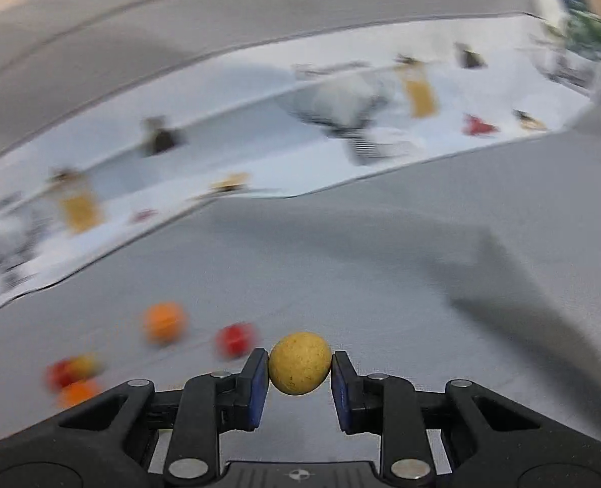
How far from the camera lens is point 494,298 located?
0.955 ft

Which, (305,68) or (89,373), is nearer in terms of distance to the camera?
(89,373)

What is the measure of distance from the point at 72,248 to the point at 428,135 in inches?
24.68

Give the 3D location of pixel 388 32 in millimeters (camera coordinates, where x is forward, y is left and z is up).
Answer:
(594, -158, 385)

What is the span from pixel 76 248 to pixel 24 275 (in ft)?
0.355

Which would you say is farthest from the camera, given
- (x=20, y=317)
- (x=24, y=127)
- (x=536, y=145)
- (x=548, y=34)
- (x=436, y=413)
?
(x=548, y=34)

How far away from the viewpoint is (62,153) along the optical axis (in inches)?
19.28

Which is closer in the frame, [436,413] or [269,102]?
[436,413]

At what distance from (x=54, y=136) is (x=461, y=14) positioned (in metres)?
0.786

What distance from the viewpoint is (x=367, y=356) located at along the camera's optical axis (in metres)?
0.300

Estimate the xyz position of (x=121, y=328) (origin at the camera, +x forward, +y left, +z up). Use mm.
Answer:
(369, 194, -89)

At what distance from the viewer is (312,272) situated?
39.0cm

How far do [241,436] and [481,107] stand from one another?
70.5 cm

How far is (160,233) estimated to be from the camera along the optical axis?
1.590ft

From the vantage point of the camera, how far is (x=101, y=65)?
0.463 m

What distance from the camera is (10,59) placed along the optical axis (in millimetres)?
405

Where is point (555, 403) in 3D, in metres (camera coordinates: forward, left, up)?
(0.231, -0.206, -0.123)

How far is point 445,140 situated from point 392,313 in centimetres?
42.5

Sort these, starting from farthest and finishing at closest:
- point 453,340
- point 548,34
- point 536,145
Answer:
point 548,34, point 536,145, point 453,340

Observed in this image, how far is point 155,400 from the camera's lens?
0.283 ft

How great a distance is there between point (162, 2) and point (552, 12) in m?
0.919

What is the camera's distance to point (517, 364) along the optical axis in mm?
267

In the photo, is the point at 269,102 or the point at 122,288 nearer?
the point at 122,288
